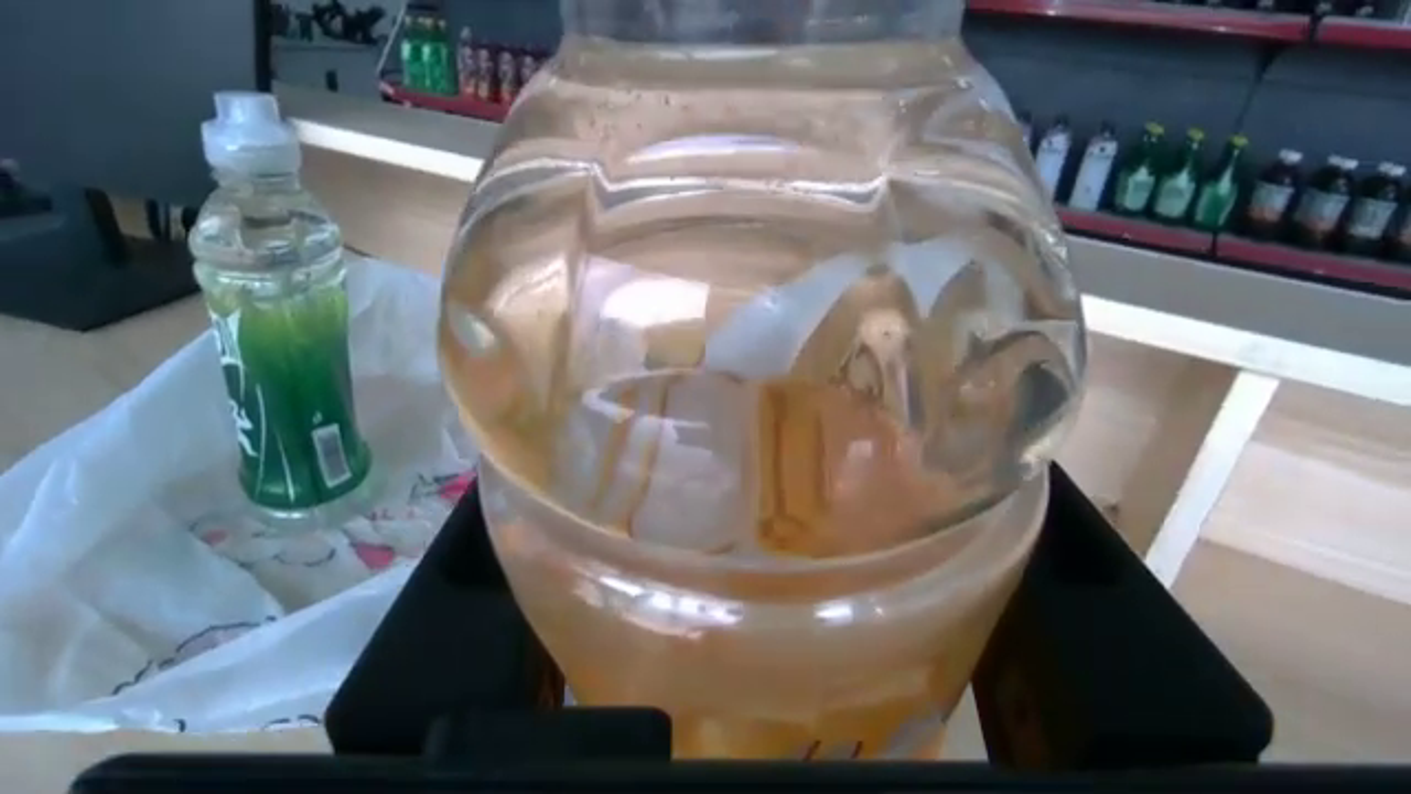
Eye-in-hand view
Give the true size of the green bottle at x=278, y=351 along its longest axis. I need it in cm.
I'd guess 22 cm.
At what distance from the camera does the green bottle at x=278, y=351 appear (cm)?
Depth: 37 cm.
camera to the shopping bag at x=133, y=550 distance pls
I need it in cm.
That's 38 cm.
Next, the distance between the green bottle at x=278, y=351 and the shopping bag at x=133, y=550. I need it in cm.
About 13 cm apart.
